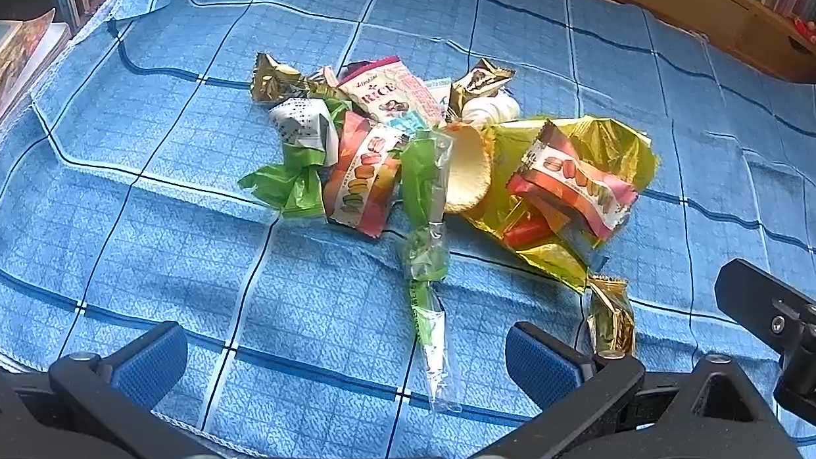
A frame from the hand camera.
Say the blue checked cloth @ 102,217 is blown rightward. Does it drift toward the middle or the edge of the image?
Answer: The middle
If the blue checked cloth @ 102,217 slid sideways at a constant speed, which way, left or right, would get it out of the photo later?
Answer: Right
